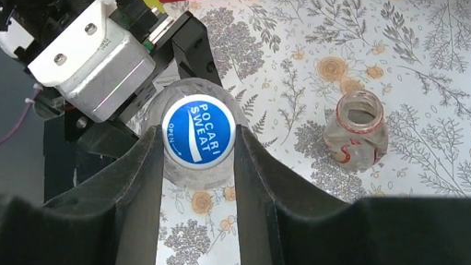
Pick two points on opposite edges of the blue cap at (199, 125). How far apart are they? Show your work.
Actual size: about 2.9 cm
Opposite edges: (199, 94), (199, 169)
Size in the image = 169 - 94 = 75 px
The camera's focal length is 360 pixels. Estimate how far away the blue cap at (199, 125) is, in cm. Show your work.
Distance = focal length * actual size / size in the image = 360 * 2.9 / 75 = 13.9 cm
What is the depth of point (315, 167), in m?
0.449
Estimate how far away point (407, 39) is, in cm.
49.5
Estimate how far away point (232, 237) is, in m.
0.439
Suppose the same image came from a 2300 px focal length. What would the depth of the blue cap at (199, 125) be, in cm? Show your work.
Distance = focal length * actual size / size in the image = 2300 * 2.9 / 75 = 88.9 cm
